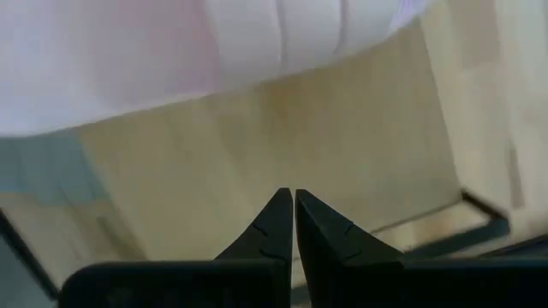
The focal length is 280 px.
How much is the distance from the surface at (304, 79) to the surface at (368, 97)? No need to be exact. approx. 70 millimeters
So how far away from us is the surface at (247, 158) in this picture? No need to be exact. approx. 302 millimeters
Depth of the surface at (368, 97) from the viewer? No need to be exact. approx. 289 millimeters
How far does the camera sit from the surface at (60, 239)? No need to be exact. approx. 331 millimeters
